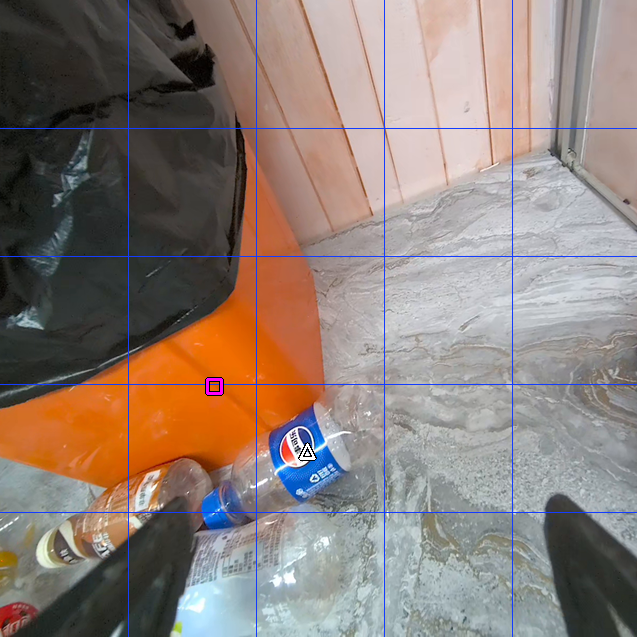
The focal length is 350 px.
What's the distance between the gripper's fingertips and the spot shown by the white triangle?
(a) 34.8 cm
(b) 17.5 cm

(b)

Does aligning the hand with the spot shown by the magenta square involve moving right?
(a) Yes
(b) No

(b)

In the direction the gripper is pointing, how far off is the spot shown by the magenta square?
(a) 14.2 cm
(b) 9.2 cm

(a)

